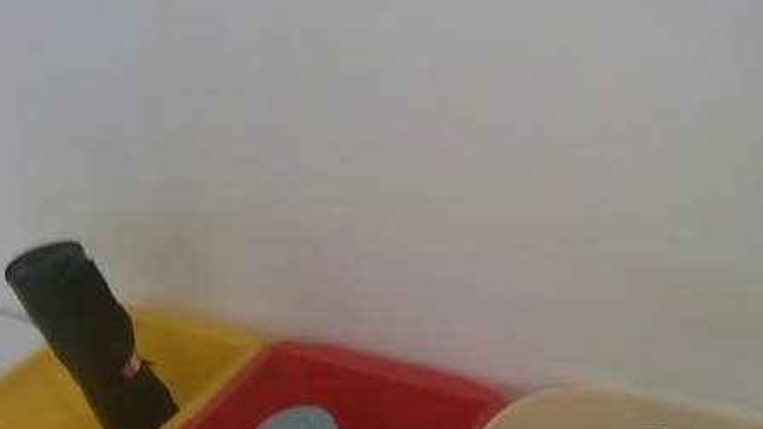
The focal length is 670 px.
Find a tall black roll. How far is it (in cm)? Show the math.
Position in the image: (61, 287)
Edge pixels: (63, 362), (130, 317)
Span in the image = sqrt((130 - 63)^2 + (362 - 317)^2) = 81 px
True span ≈ 4.8 cm
Depth = focal length * true span / span in the image = 670 * 4.8 / 81 = 39.7 cm
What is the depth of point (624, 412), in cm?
35.8
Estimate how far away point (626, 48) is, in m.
0.255
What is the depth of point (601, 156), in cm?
28.7
